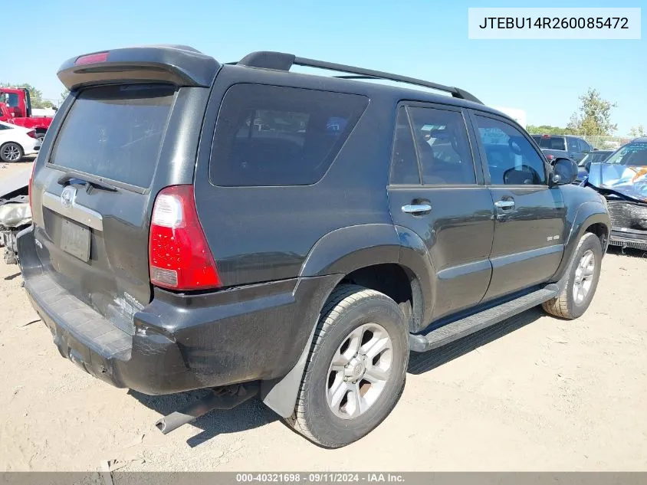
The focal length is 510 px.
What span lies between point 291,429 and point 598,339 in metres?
3.05

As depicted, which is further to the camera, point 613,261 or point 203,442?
point 613,261

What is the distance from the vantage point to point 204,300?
2098 millimetres

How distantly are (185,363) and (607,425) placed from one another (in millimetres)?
2603

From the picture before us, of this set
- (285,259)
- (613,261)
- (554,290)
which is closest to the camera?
(285,259)

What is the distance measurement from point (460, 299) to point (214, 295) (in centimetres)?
184

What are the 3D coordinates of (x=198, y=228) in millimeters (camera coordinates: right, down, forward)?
(-511, -56, 2069)

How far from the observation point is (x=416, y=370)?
3.70 m

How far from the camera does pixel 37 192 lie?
3048mm

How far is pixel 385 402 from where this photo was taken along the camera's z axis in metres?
2.95

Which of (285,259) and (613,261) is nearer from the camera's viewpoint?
(285,259)

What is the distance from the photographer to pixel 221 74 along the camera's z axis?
2.22 meters

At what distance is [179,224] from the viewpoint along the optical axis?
80.8 inches

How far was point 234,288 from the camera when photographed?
7.10 ft

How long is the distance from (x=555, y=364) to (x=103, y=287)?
3292 mm

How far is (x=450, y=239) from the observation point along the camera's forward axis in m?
3.14

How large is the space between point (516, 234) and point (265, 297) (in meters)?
2.25

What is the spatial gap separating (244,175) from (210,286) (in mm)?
511

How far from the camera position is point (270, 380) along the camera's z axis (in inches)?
101

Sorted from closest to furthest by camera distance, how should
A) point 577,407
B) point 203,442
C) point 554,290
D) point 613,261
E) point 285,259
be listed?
point 285,259 → point 203,442 → point 577,407 → point 554,290 → point 613,261

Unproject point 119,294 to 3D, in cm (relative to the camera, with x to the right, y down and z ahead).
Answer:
(-97, 25, 241)

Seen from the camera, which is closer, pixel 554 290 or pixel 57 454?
pixel 57 454

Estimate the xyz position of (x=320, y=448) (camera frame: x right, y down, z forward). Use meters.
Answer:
(-0.01, 1.13, 2.78)
